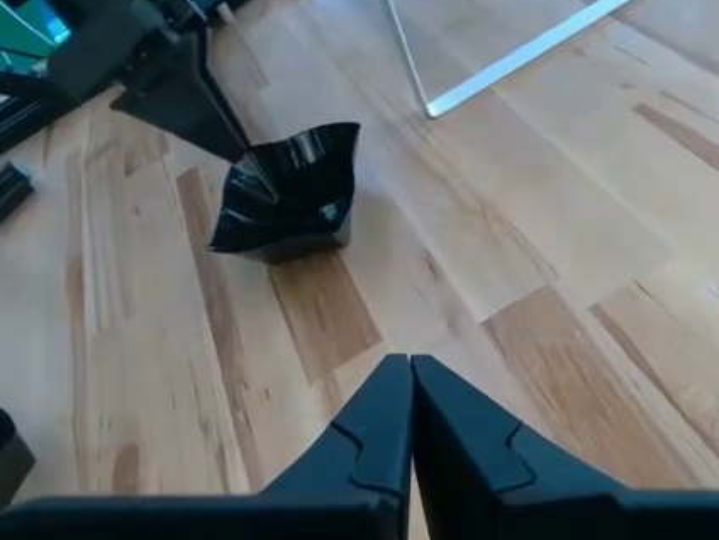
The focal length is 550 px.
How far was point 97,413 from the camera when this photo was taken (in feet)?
1.05

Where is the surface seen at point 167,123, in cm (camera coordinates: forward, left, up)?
(32.1, 11.2, 8.5)

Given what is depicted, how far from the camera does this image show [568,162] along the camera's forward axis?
0.29 meters

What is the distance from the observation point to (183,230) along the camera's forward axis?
389mm

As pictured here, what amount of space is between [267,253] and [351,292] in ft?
0.20

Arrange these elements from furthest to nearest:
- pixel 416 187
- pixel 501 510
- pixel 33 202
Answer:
1. pixel 33 202
2. pixel 416 187
3. pixel 501 510

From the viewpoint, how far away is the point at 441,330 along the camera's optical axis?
0.27 metres

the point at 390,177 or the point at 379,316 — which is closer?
the point at 379,316

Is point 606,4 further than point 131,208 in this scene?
No

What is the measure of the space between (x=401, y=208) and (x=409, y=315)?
0.243 feet

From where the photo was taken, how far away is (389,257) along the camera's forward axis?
1.000 feet

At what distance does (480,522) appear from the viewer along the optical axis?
61 mm

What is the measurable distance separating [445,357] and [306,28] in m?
0.36

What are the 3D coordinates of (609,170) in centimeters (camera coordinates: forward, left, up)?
(28.2, -12.9, 5.1)

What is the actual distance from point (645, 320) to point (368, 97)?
0.811 feet

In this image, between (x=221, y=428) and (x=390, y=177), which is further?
(x=390, y=177)

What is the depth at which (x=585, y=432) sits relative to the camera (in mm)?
215

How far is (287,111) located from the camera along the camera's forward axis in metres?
0.42

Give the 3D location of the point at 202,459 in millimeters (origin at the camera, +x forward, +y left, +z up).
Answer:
(274, 79, -95)

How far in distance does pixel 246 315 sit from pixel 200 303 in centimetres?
3.8

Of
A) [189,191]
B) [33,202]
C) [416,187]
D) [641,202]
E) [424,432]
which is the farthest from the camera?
[33,202]

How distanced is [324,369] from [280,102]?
24.6cm

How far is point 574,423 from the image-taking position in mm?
218
